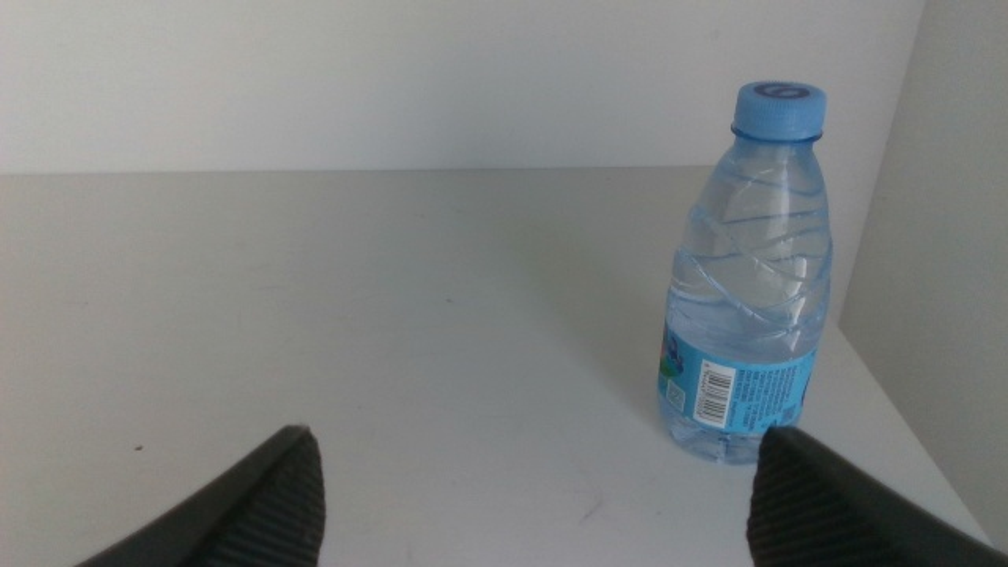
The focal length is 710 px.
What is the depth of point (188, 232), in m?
0.545
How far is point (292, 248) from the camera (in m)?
0.518
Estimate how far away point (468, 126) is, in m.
0.608
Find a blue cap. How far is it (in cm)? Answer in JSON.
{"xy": [778, 107], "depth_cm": 24.6}
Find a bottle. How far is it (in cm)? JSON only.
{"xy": [753, 254], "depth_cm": 27.0}
